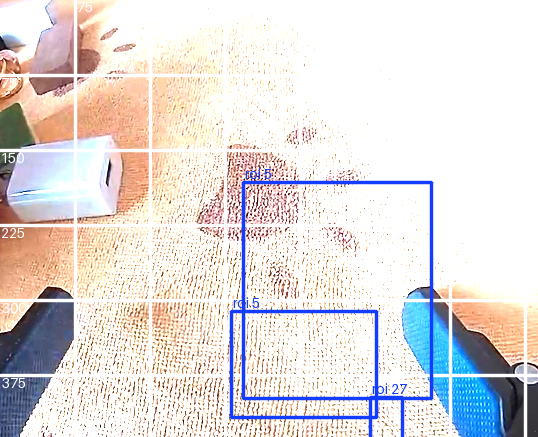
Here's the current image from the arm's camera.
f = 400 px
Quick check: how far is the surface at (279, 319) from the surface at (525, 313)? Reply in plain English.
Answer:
Estimated: 8.7 cm.
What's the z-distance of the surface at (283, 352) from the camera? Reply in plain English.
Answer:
Somewhere near 11.9 cm.
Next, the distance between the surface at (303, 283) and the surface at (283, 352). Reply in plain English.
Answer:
Somewhere around 2.4 cm.
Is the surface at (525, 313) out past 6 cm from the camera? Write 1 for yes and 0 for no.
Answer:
1
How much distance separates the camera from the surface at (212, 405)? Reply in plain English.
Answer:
The surface at (212, 405) sits about 11.1 cm away.
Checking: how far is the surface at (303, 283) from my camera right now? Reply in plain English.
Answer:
About 13.1 cm.
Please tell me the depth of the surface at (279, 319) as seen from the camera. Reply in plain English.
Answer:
I'd say 12.4 cm.
